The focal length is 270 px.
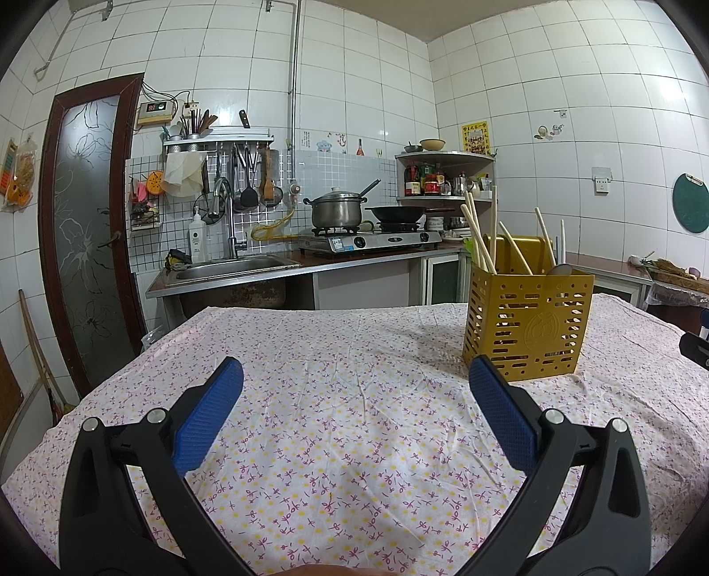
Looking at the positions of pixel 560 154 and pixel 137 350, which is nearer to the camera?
pixel 137 350

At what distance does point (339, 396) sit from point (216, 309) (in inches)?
14.44

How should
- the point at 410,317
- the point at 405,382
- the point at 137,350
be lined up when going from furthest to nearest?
the point at 137,350
the point at 410,317
the point at 405,382

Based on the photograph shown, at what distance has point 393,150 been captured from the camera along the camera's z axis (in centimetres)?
182.8

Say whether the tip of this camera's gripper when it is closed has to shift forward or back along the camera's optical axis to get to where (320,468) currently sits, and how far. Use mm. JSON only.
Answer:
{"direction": "forward", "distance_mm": 43}

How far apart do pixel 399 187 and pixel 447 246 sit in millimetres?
664

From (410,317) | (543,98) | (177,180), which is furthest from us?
(543,98)

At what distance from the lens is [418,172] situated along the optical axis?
1.83 m

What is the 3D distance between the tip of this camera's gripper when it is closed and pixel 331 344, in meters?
0.26

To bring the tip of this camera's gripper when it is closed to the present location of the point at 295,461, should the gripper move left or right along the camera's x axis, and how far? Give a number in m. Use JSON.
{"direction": "left", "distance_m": 0.046}

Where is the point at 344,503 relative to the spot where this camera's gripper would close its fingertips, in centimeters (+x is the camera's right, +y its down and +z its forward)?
(-0.6, 11.6, 1.1)

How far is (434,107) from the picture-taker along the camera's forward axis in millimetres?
1982

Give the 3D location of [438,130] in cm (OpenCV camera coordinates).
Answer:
(73.5, -133.2, 204.9)

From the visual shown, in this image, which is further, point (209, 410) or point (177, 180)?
point (177, 180)

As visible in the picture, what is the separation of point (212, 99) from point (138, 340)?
1.37 metres

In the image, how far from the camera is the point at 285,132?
54.28 inches

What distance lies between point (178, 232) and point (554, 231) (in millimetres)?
2226

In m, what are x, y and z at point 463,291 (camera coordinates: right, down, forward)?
(0.638, 0.050, 1.511)

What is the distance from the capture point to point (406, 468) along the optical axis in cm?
17.1

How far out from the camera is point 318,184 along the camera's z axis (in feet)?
5.10

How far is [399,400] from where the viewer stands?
0.26 metres

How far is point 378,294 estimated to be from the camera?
1.27 meters

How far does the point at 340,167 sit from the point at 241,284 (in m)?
1.05

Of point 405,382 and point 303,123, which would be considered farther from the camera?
point 303,123

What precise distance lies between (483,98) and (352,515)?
2.38m

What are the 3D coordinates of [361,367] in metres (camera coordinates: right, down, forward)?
(0.009, 0.103, 0.324)

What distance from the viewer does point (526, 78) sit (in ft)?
4.06
